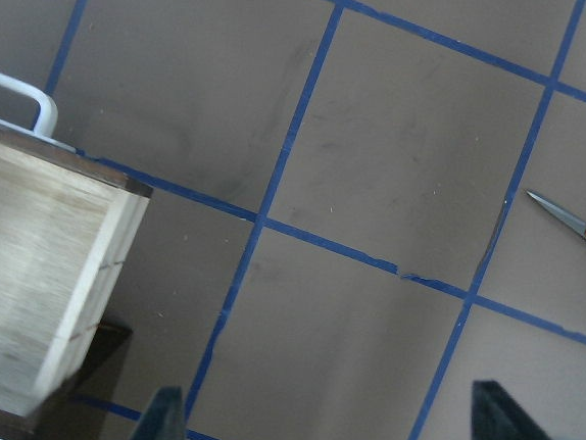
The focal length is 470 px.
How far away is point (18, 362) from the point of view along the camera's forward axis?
35.7cm

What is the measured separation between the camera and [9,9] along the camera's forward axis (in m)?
0.466

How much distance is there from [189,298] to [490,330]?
322 mm

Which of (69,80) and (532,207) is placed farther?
(532,207)

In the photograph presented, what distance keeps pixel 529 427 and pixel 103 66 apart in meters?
0.481

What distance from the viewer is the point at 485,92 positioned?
0.495 metres

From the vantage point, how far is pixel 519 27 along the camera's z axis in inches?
19.42

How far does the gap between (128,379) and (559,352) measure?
463 millimetres

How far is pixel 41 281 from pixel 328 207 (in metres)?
0.272

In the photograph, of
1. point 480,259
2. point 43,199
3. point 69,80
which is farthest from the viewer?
point 480,259

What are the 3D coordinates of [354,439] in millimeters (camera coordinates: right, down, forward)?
(66, 236, 507)

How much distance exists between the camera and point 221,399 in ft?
1.632

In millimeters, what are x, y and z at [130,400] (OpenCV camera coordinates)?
(-170, 189, 492)

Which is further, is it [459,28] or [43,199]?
[459,28]

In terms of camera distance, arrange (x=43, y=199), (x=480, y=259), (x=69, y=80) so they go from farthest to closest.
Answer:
(x=480, y=259), (x=69, y=80), (x=43, y=199)

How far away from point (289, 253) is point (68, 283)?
0.214 metres

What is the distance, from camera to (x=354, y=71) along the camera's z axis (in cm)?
48.7

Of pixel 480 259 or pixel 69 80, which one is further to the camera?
pixel 480 259

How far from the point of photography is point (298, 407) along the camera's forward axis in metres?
0.502

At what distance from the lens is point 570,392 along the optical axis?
51.8 cm

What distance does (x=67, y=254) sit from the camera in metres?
0.362

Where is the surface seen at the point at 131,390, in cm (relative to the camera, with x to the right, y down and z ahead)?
(-16.9, 17.8, 49.1)

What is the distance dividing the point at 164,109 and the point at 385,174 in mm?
235
